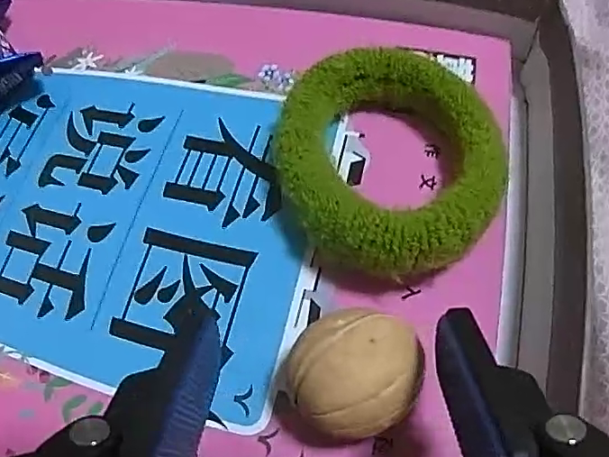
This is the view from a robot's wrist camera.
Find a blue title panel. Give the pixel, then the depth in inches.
84,219, 6.8 inches

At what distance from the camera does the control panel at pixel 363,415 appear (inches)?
I can't answer that: there isn't a control panel in the photo.

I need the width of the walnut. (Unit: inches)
~1.3 inches

